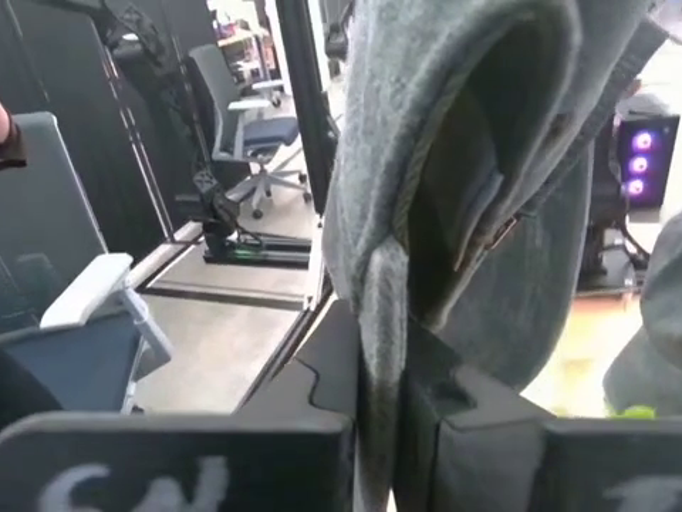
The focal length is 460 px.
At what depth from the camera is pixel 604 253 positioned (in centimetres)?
67.1

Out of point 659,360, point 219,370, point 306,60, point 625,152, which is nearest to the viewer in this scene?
point 659,360

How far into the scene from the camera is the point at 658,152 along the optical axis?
235.9cm

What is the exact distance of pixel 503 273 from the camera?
0.445 ft

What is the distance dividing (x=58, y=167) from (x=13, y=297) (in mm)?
528

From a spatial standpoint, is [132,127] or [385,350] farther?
[132,127]

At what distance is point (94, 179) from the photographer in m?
2.607

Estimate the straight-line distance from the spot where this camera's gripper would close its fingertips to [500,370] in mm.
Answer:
55

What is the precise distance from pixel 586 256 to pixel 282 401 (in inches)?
26.65

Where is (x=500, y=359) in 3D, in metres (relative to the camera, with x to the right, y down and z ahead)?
(0.047, 0.031, 0.140)

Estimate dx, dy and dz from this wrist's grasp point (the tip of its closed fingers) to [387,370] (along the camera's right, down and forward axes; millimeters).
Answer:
(3, 1, -30)

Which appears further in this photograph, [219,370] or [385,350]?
[219,370]

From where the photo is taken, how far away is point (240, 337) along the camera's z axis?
2.128 metres

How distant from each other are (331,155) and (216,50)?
2977 millimetres

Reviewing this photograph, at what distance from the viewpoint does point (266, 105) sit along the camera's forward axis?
3241mm

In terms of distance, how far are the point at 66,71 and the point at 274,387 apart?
2.927m

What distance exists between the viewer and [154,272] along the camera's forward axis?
2853mm

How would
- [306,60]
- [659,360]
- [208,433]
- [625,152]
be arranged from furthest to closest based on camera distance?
[625,152] → [306,60] → [659,360] → [208,433]

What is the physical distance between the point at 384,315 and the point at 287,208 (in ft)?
11.068

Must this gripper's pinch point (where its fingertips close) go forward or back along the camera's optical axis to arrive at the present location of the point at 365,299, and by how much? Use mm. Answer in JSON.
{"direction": "back", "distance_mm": 28}

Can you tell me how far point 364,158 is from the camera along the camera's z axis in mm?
83

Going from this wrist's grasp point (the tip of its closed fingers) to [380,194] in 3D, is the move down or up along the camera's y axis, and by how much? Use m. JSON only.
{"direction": "up", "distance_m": 0.029}

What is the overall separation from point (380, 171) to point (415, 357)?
0.032 meters

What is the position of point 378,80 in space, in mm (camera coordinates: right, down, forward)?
(6, -30, 80)

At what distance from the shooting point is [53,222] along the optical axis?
1271mm

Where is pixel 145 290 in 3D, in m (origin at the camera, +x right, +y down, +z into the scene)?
(-1.154, 0.206, 2.675)

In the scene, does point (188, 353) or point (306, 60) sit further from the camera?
point (188, 353)
